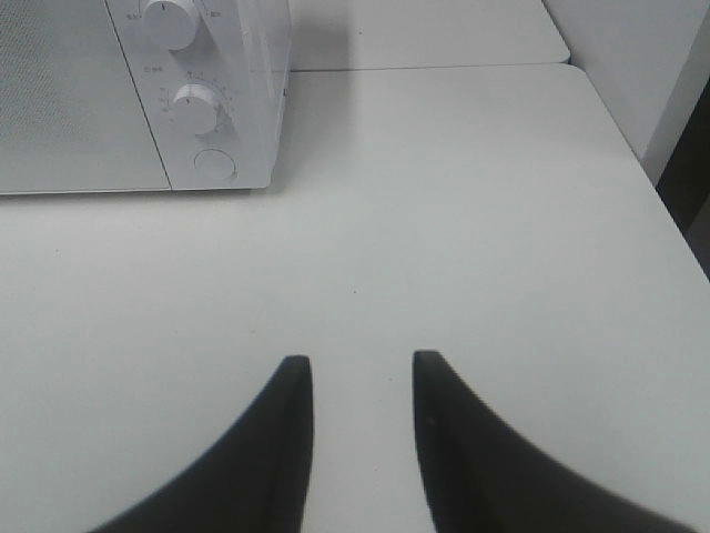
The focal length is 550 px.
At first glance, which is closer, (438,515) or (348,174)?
(438,515)

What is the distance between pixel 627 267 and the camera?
0.47 m

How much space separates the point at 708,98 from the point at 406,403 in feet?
1.25

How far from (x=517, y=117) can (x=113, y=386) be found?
0.48 meters

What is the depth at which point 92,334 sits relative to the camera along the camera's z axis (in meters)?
0.43

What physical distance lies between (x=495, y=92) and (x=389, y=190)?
0.21m

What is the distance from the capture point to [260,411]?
91mm

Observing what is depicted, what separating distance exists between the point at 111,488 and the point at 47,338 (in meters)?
0.14

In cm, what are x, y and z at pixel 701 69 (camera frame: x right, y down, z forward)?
(29.4, -15.1, 47.6)

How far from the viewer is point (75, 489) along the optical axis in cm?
35.1

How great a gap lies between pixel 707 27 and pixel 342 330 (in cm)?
38.1

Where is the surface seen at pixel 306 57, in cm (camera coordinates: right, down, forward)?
(-6.2, -24.2, 71.1)

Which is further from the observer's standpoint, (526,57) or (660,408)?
(526,57)

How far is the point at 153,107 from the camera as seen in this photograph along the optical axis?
1.486 ft

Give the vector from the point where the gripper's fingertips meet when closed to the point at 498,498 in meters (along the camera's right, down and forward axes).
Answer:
(0.016, -0.002, -0.056)

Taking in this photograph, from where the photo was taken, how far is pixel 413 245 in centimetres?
48.7

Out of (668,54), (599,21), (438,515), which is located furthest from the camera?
(599,21)

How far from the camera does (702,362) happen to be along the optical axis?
0.41 meters

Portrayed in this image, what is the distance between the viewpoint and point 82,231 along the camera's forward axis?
50.7 cm

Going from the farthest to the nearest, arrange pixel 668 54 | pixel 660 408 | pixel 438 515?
pixel 668 54, pixel 660 408, pixel 438 515

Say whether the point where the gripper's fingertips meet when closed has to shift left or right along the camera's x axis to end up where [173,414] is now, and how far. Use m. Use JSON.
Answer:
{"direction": "left", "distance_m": 0.125}

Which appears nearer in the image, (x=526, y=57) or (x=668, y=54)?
(x=668, y=54)

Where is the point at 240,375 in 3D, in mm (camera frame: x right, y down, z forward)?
(-83, 93, 403)

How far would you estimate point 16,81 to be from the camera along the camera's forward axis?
43.4cm

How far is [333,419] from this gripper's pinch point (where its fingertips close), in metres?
0.27

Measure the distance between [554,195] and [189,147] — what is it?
1.106 feet

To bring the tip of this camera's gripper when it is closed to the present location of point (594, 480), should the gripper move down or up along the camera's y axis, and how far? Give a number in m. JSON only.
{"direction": "down", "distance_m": 0.114}
